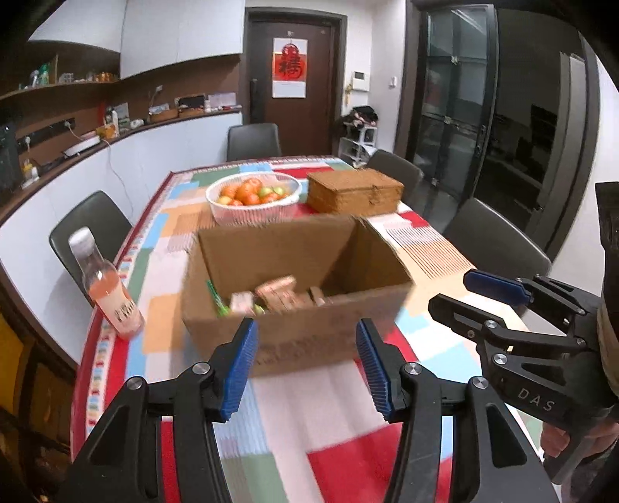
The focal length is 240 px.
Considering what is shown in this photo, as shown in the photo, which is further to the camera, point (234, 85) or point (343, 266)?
point (234, 85)

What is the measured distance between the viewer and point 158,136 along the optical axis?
1.431m

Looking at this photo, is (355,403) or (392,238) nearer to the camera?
(355,403)

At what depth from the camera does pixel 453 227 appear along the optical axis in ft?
2.132

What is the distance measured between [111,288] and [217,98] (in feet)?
6.656

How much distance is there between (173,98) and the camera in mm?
1461

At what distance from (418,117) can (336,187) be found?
1.606m

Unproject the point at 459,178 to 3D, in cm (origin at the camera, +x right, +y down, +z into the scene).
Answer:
(106.7, -59.1, 134.4)

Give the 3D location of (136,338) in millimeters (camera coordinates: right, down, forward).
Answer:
(-288, 127, 312)

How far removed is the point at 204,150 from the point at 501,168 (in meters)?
2.564

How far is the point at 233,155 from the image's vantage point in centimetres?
148.5

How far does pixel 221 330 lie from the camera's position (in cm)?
19.8

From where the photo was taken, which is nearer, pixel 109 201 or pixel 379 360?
pixel 379 360

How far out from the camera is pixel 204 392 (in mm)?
67

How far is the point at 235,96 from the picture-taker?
1.627 m

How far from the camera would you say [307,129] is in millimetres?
2223

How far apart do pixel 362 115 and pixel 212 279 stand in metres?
2.233

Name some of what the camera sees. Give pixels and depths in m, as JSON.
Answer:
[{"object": "open cardboard box", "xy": [309, 341], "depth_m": 0.244}, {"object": "table", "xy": [337, 421], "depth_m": 0.246}, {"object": "pink drink bottle", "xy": [109, 287], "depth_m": 0.254}, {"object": "wicker box", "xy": [353, 192], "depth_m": 0.573}]
